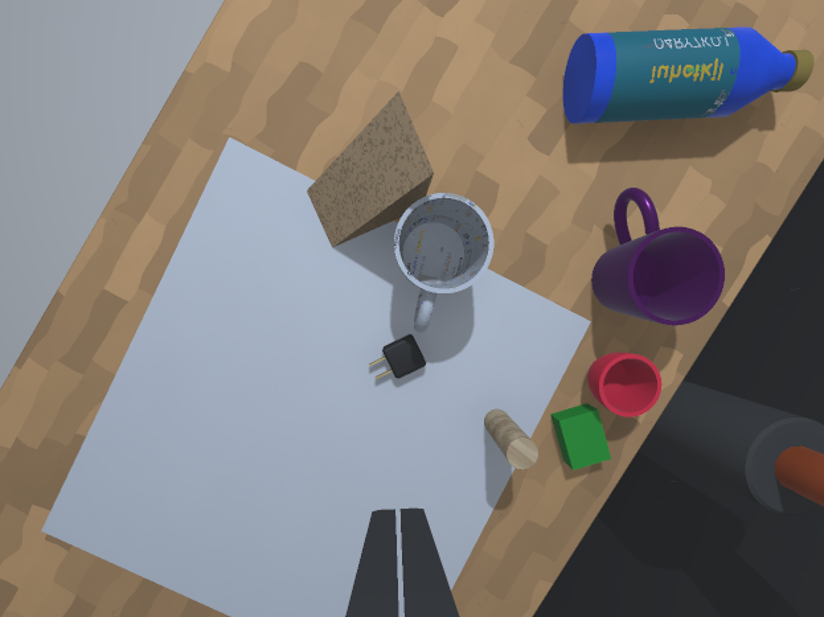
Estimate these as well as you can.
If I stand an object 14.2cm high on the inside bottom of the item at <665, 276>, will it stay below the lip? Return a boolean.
False
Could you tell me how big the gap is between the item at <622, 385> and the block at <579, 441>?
0.5cm.
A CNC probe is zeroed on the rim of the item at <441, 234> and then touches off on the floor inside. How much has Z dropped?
7.9cm.
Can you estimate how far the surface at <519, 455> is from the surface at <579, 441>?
9.4cm.
